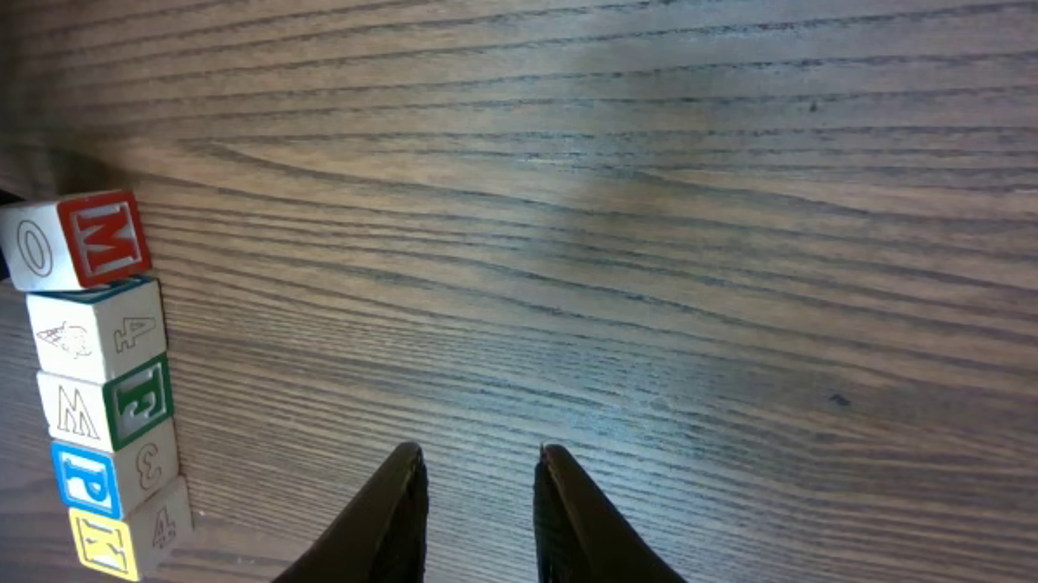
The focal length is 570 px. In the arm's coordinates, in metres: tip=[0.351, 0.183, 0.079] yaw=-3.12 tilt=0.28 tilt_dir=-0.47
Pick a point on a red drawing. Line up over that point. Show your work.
Red drawing: pixel (98, 217)
Spot straight below the gripper: (547, 302)
Error right in the picture ≈ -0.153 m
Error up in the picture ≈ 0.022 m
Picture right, in the arm's axes = (cos(yaw), sin(yaw)) = (cos(-3.12), sin(-3.12)) = (-1.000, -0.022)
Picture up, in the arm's axes = (-sin(yaw), cos(yaw)) = (0.022, -1.000)
Move = error right · picture right + error up · picture up = -0.153 · (-1.000, -0.022) + 0.022 · (0.022, -1.000) = (0.153, -0.019) m
New position = tip + move = (0.351, 0.183) + (0.153, -0.019) = (0.504, 0.164) m
Length of the move = √(0.153² + (-0.019)²) = 0.154 m
Lined up already (within 0.02 m)? 0.154 ≥ 0.02, so no
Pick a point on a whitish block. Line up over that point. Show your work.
Whitish block: pixel (125, 547)
Spot straight below the gripper: (547, 302)
Error right in the picture ≈ -0.158 m
Error up in the picture ≈ -0.109 m
Picture right, in the arm's axes = (cos(yaw), sin(yaw)) = (cos(-3.12), sin(-3.12)) = (-1.000, -0.022)
Picture up, in the arm's axes = (-sin(yaw), cos(yaw)) = (0.022, -1.000)
Move = error right · picture right + error up · picture up = -0.158 · (-1.000, -0.022) + (-0.109) · (0.022, -1.000) = (0.156, 0.112) m
New position = tip + move = (0.351, 0.183) + (0.156, 0.112) = (0.507, 0.295) m
Length of the move = √(0.156² + 0.112²) = 0.192 m
Lined up already (within 0.02 m)? 0.192 ≥ 0.02, so no
